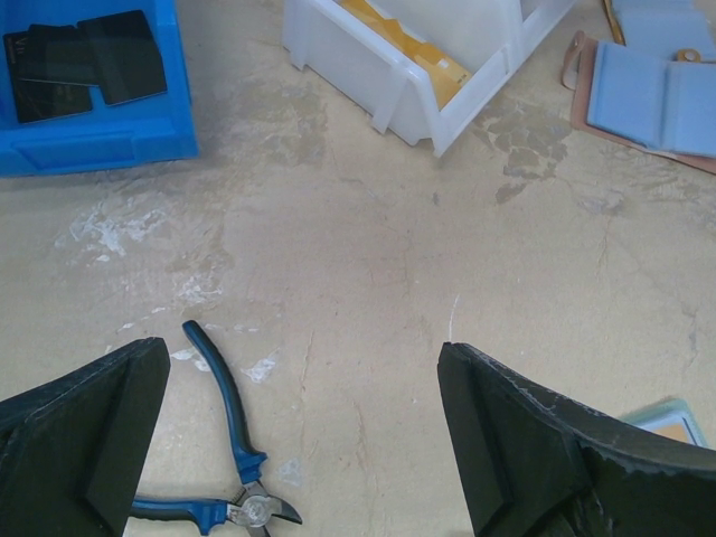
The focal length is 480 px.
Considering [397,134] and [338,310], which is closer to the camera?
[338,310]

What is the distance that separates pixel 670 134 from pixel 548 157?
4.66 inches

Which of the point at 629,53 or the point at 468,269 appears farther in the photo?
the point at 629,53

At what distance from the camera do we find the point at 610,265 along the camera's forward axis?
41.2cm

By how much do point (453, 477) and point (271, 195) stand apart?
0.799 ft

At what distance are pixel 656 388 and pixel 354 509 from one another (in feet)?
0.826

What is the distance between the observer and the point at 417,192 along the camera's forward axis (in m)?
0.398

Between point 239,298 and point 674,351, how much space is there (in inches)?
13.55

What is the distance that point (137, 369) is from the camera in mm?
121

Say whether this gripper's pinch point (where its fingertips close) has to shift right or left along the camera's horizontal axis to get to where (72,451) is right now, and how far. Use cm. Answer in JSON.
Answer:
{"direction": "left", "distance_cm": 3.8}

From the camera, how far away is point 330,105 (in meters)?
0.409

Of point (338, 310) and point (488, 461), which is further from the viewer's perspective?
point (338, 310)

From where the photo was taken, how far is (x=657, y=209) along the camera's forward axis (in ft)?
1.444

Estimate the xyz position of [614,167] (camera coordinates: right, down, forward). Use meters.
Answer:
(0.229, -0.091, 0.446)

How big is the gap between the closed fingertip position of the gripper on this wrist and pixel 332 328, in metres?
0.203

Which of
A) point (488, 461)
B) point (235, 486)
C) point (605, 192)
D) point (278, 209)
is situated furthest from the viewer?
point (605, 192)

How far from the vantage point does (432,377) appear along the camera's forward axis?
0.353 meters

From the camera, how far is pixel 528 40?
0.424 meters

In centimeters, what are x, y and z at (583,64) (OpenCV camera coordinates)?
(21.3, -19.4, 47.1)

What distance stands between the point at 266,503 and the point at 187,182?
23.4 centimetres

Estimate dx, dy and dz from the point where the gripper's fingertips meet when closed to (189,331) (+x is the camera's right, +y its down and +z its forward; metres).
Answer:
(-0.095, 0.017, 0.168)

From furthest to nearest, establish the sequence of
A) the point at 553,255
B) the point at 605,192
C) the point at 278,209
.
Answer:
the point at 605,192 > the point at 553,255 > the point at 278,209

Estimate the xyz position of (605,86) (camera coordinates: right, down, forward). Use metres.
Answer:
(0.227, -0.167, 0.457)

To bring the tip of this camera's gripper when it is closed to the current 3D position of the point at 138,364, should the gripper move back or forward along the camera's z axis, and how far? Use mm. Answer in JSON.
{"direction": "back", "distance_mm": 26}

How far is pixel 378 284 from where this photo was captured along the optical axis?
14.45 inches

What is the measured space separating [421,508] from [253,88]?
345mm

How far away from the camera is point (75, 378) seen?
10.2 centimetres
